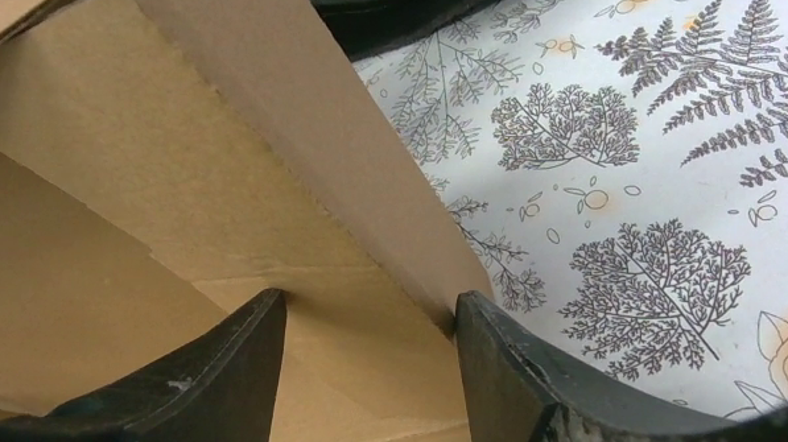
### Tell me the along-axis distance from the gripper's tips to the sheet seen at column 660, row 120.
approximately 10.4 centimetres

### The gripper must shift which way to line up with the sheet, left or right?
right

### sideways offset the box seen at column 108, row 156 vs gripper
left 4.8 centimetres

